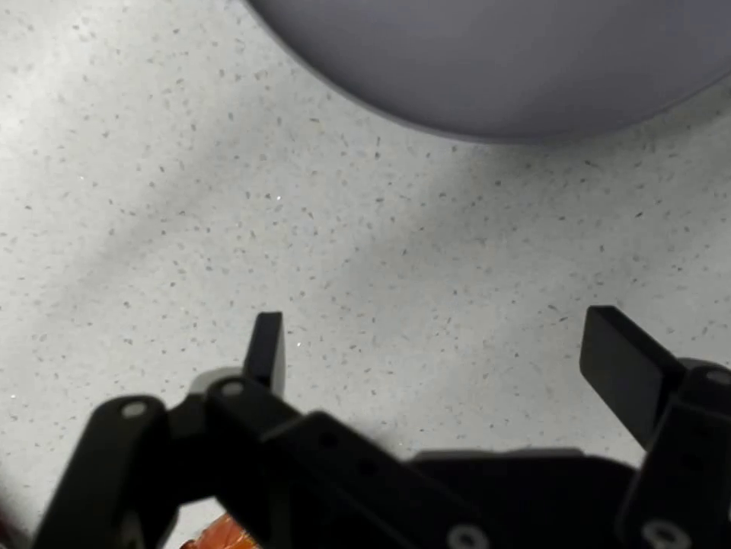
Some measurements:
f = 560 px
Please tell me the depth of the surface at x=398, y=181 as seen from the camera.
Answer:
0.247 m
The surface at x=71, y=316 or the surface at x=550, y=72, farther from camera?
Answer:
The surface at x=71, y=316
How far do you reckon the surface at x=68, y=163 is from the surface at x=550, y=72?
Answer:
0.206 m
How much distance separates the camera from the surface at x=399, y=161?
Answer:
0.244 m
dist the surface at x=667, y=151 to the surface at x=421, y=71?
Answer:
0.115 m
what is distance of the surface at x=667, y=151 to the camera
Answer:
0.250 m
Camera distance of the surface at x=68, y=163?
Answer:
0.234 m
